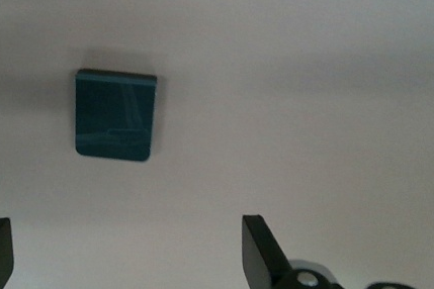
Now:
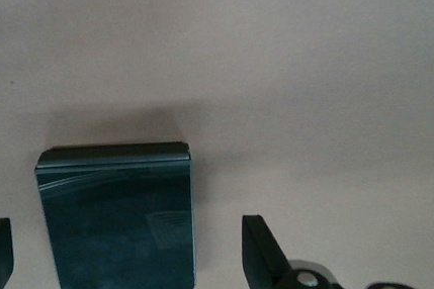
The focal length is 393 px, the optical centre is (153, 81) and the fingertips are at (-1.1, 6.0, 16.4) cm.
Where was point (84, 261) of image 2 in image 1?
[91, 132]
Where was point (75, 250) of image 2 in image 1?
[87, 123]
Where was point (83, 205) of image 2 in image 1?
[96, 100]
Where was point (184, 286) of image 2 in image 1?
[142, 157]
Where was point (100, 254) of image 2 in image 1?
[100, 129]
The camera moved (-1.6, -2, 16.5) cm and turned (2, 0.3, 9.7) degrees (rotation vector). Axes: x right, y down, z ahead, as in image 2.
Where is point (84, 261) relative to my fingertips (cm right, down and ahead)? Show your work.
Same point in image 1: (91, 132)
Lens distortion: small
Without the rotation = (91, 132) rotated by (-2, -0.3, -9.7) degrees = (99, 156)
Disparity in y = 156 - 261 = -105 px
Pixels from centre = 156 - 81 = 75 px
Depth = (focal length * move down - pixels from centre * move ahead) / disparity = (393 * (-2) - 75 * 16.5) / (-105) = (-786 - 1237.5) / (-105) = -2023.5 / (-105) = 19.3 cm
Right of the camera = (x - centre x) * depth / focal length = (84 - 153) * 19.3 / 393 = -3.4 cm
Down from the camera = (y - centre y) * depth / focal length = (261 - 81) * 19.3 / 393 = 8.8 cm
Offset = (right, down, depth) - fingertips = (-3.4, 8.8, 19.3) - (-1.1, 6.0, 16.4) = (-2.3, 2.8, 2.9) cm
Would closing now pinch that exact spot? no
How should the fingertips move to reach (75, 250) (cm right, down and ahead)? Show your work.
Same point in image 1: (87, 123)
Lens distortion: small
Without the rotation = (87, 123) rotated by (-2, -0.3, -9.7) degrees = (94, 148)
Disparity in y = 148 - 250 = -102 px
Pixels from centre = 148 - 81 = 67 px
Depth = (focal length * move down - pixels from centre * move ahead) / disparity = (393 * (-2) - 67 * 16.5) / (-102) = (-786 - 1105.5) / (-102) = -1891.5 / (-102) = 18.5 cm
Right of the camera = (x - centre x) * depth / focal length = (75 - 153) * 18.5 / 393 = -3.7 cm
Down from the camera = (y - centre y) * depth / focal length = (250 - 81) * 18.5 / 393 = 8.0 cm
Offset = (right, down, depth) - fingertips = (-3.7, 8.0, 18.5) - (-1.1, 6.0, 16.4) = (-2.6, 2.0, 2.1) cm
Would closing now pinch that exact spot? no
